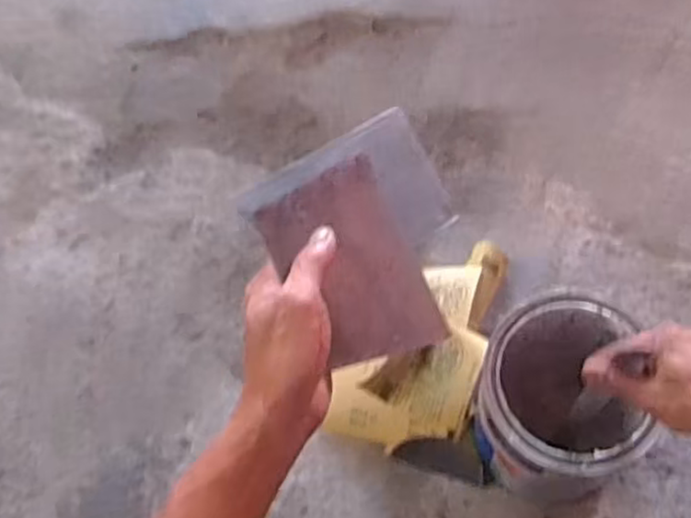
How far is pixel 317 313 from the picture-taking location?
430 mm

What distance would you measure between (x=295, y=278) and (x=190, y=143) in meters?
0.69

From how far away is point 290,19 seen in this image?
112.9 centimetres

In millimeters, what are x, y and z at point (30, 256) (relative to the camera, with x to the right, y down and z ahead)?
(-425, -5, 1010)

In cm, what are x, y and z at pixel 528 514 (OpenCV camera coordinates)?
(20.6, 28.5, 77.4)

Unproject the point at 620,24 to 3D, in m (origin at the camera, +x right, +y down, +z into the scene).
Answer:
(0.438, -0.373, 1.073)

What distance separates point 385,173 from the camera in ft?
1.68

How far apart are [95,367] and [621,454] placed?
25.58 inches

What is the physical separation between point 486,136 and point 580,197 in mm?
164

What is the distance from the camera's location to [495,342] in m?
0.66

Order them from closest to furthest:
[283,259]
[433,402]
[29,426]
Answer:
1. [283,259]
2. [433,402]
3. [29,426]

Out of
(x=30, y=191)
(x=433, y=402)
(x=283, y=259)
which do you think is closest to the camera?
(x=283, y=259)

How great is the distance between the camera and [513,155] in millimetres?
1001

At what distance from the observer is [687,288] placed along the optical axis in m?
0.88

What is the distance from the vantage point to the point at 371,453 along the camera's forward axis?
82.8 cm

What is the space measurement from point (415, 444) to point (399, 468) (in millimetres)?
33

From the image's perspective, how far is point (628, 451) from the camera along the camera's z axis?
594 mm

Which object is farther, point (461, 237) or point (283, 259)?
point (461, 237)

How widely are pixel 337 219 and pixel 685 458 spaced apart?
57.1 cm

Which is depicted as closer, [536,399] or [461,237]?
[536,399]

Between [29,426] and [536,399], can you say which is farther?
[29,426]

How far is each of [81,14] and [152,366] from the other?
0.62 metres

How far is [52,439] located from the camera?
35.13 inches
